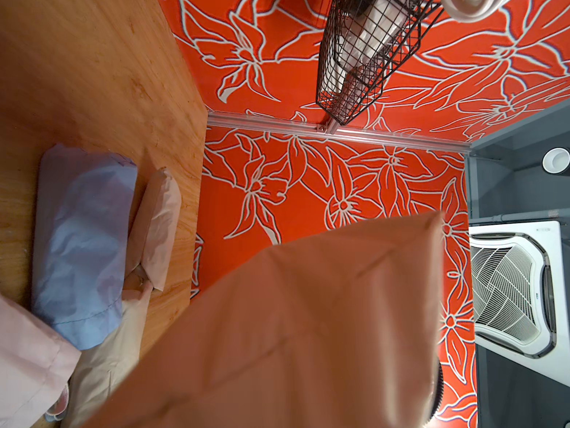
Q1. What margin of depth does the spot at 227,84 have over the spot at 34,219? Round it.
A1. About 43 cm.

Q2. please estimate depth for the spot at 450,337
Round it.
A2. About 80 cm.

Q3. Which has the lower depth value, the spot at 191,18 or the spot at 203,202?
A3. The spot at 191,18.

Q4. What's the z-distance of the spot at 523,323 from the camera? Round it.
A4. About 160 cm.

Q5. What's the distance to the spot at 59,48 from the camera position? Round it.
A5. About 22 cm.

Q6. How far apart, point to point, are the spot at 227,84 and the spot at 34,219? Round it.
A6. About 54 cm.

